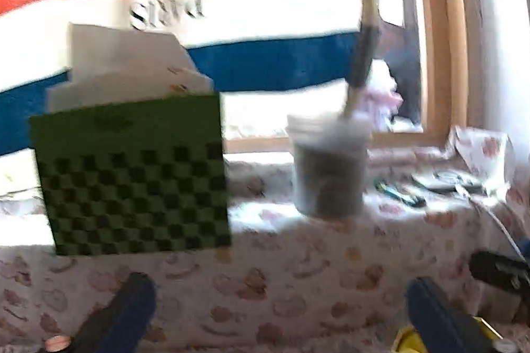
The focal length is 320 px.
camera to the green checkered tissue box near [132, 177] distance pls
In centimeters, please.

24.0 cm

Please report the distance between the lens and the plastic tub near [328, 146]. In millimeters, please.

307 mm

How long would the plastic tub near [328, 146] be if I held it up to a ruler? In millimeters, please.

105 mm

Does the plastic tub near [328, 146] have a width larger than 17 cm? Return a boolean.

false

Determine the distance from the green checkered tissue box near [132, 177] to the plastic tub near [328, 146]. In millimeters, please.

180 mm

